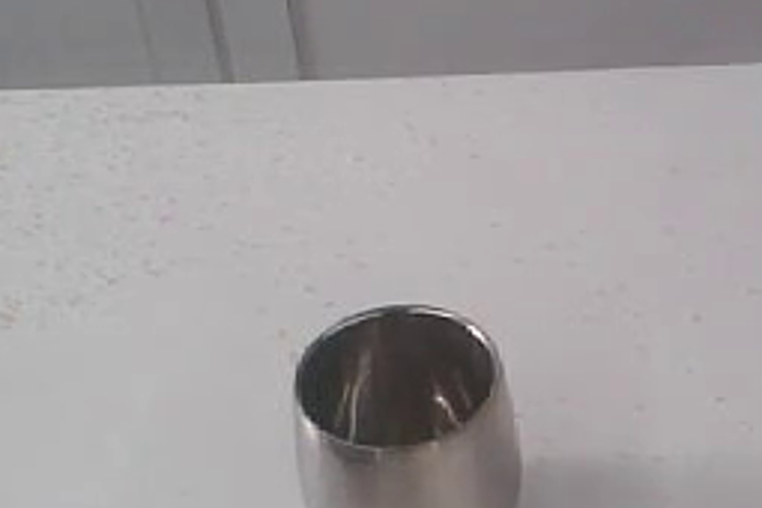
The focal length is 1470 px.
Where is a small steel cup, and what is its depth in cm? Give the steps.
Pixel: (401, 404)
Edges: (297, 446), (515, 446)
Size in pixels = 515 - 297 = 218 px
Real size ≈ 7.1 cm
Distance from the camera = focal length * real size / size in pixels = 1470 * 7.1 / 218 = 47.9 cm
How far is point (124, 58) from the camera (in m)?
1.178
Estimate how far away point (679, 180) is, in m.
0.649
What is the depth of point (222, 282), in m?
0.628
